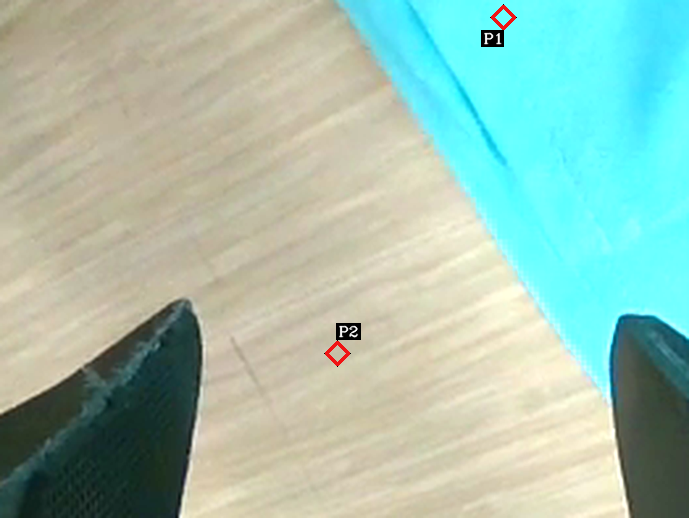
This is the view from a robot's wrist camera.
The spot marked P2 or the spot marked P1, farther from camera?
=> It's the spot marked P2.
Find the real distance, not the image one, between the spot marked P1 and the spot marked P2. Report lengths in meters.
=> The distance is about 0.085 metres.
